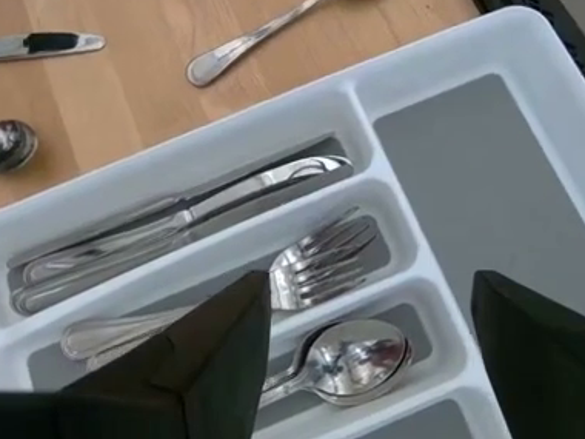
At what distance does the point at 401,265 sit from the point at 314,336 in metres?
0.064

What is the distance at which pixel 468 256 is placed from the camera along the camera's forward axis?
0.989 feet

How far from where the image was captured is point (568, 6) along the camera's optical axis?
1.252 metres

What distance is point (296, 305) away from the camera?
0.291 meters

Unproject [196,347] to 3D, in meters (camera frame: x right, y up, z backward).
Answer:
(-0.013, -0.018, -0.072)

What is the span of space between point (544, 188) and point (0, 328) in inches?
13.58

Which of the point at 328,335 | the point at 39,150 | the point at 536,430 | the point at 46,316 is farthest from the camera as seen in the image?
the point at 39,150

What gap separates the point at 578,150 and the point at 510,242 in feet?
0.223

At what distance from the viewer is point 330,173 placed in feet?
1.025

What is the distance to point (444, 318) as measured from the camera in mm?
267

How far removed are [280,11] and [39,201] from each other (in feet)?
0.671

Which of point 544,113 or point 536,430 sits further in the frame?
point 544,113

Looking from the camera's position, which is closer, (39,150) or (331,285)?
(331,285)

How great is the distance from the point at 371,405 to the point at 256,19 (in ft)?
0.882

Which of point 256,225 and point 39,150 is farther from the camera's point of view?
point 39,150

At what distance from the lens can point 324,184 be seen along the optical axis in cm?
31.0

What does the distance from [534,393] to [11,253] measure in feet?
1.050

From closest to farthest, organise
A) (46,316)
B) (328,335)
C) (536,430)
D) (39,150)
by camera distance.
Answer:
1. (536,430)
2. (328,335)
3. (46,316)
4. (39,150)

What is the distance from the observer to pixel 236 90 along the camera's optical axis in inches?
13.65

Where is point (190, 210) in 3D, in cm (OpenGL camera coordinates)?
(-6.3, 0.6, -31.8)

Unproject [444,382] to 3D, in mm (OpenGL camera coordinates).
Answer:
(78, -84, -254)

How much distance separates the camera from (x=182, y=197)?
0.321 meters

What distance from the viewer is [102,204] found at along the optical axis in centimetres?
31.1
